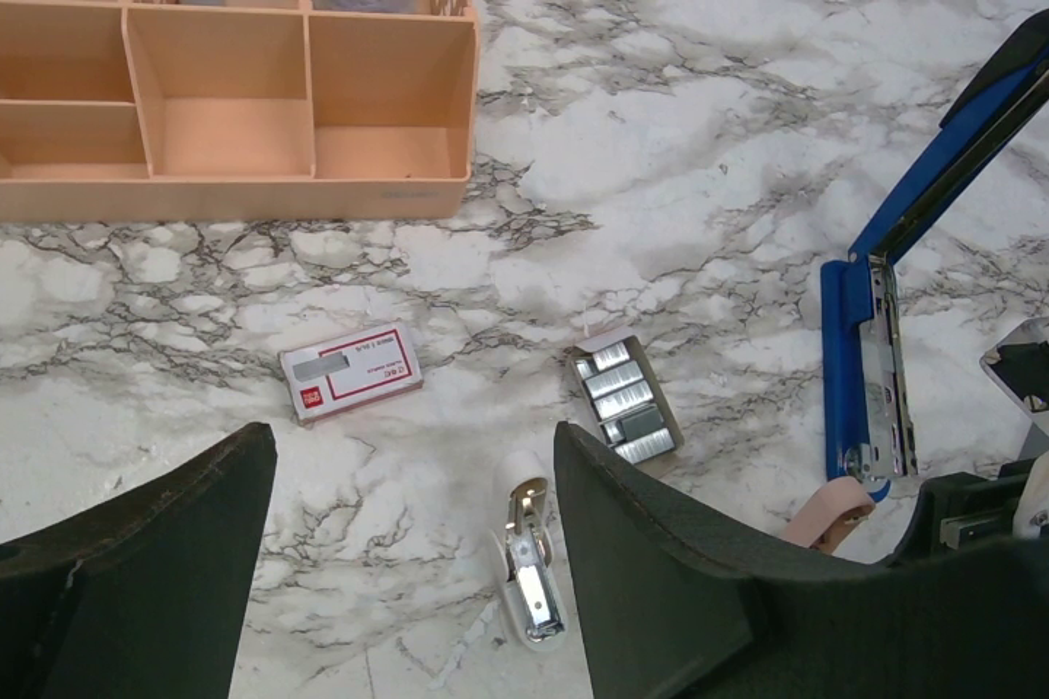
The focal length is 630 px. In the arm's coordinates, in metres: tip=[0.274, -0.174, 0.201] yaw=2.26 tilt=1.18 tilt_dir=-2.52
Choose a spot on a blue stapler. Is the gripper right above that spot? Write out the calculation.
Blue stapler: pixel (1010, 91)
Spot straight below the gripper: (368, 501)
Offset right in the picture ≈ 0.298 m
Offset up in the picture ≈ 0.187 m
Picture right, in the arm's axes = (cos(yaw), sin(yaw)) = (cos(2.26), sin(2.26)) = (-0.636, 0.772)
Picture up, in the arm's axes = (-sin(yaw), cos(yaw)) = (-0.772, -0.636)
Move = offset right × picture right + offset up × picture up = 0.298 × (-0.636, 0.772) + 0.187 × (-0.772, -0.636) = (-0.334, 0.111) m
Goal = tip + move = (0.274, -0.174) + (-0.334, 0.111) = (-0.060, -0.063) m
Distance to move = √((-0.334)² + 0.111²) = 0.352 m
Lined up (within 0.02 m)? 0.352 ≥ 0.02, so no
